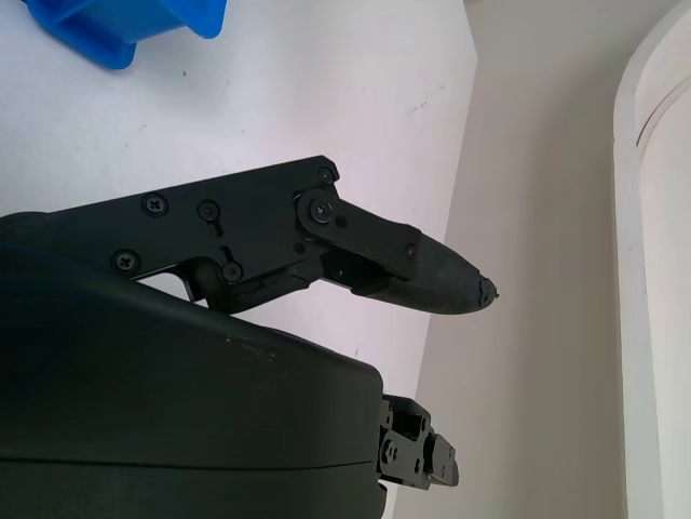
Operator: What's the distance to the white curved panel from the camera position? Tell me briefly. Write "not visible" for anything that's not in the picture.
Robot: The camera is separated from the white curved panel by 75 centimetres.
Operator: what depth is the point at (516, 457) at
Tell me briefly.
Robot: The estimated depth of the point at (516, 457) from the camera is 59 centimetres.
